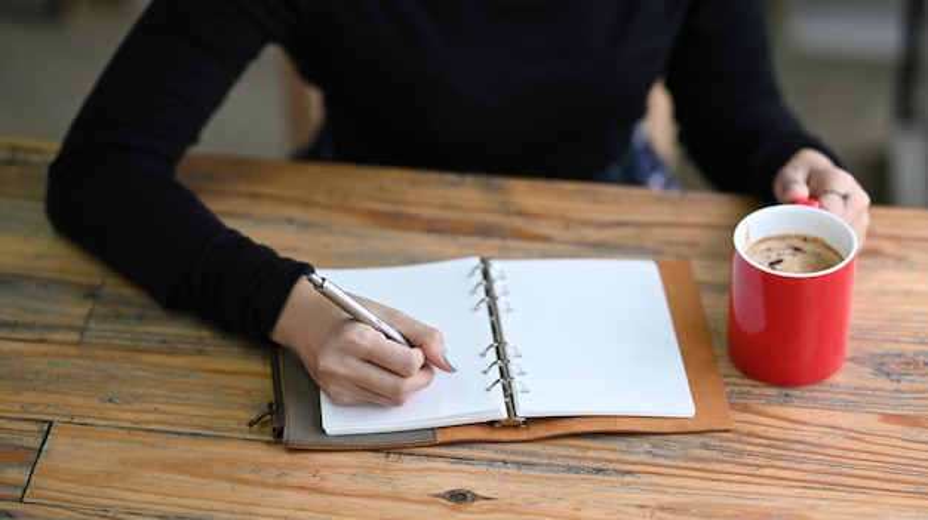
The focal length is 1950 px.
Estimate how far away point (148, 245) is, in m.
1.563
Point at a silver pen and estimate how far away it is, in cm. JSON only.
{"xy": [355, 307], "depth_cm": 143.7}
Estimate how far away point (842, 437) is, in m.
1.416
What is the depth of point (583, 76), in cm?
176.7
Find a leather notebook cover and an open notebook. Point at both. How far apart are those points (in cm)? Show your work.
Leather notebook cover: pixel (694, 357), depth ≈ 148.7 cm
Open notebook: pixel (521, 354), depth ≈ 147.5 cm
Offset across the image ≈ 13.3 cm
Depth offset = 148.7 − 147.5 = 1.2 cm
Distance = √(offset across the image² + depth offset²) = √(13.3² + 1.2²) = 13.4 cm
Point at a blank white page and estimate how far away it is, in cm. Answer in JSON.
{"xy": [593, 338], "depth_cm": 149.4}
